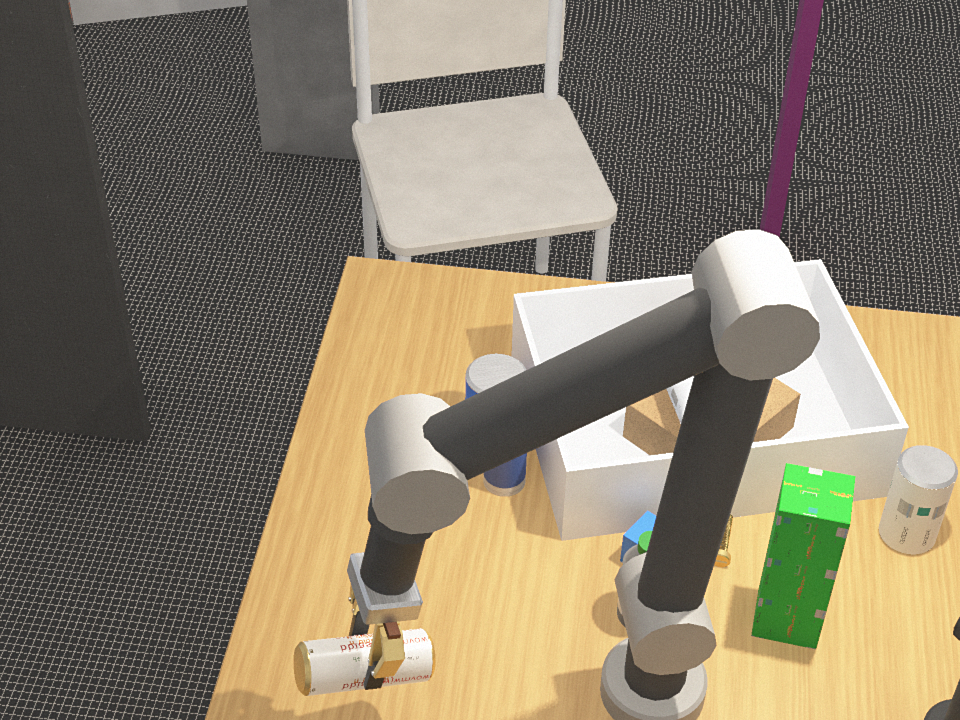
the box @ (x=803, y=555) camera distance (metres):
1.6
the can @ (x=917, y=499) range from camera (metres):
1.7
